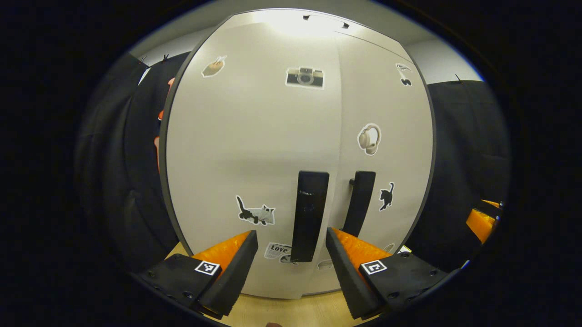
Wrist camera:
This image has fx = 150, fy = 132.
how far between pixel (292, 119) and the point located at (254, 136)
(in m)
0.055
Checking: how far is the point located at (254, 136) from my camera right now (m)?
0.183
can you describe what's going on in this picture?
a gripper with black and orange fingers is in front of a pale two-door cabinet with long black handles. the doors are decorated with stickers, including cats and a camera, and there's dark fabric on both sides.
Pixel (226, 96) and pixel (223, 219): which of them is farther from the lens?
pixel (223, 219)
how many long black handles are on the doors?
there are two long black handles.
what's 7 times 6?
7 times 6 is 42.
which is deeper pixel (341, 266) or pixel (211, 184)
pixel (211, 184)
